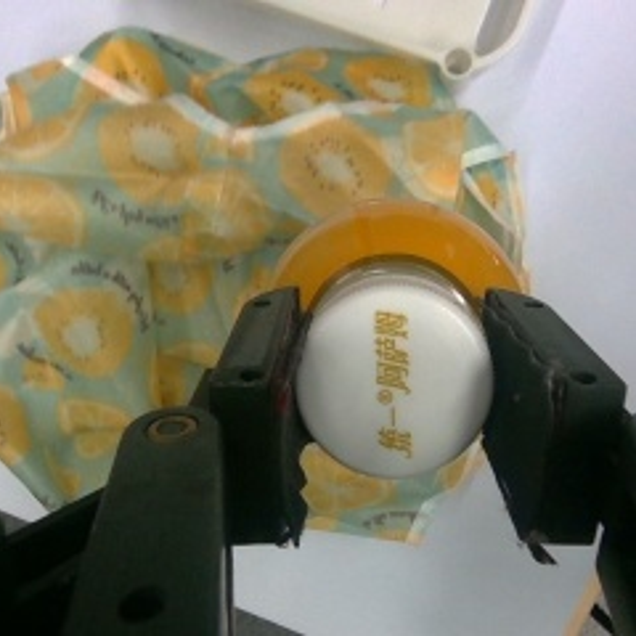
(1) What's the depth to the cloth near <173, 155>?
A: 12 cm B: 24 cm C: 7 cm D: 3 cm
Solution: B
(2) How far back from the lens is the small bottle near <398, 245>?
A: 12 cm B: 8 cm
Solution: A
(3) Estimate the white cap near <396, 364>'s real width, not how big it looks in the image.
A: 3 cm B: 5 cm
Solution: A
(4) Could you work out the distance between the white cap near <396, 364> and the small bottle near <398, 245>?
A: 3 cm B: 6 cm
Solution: A
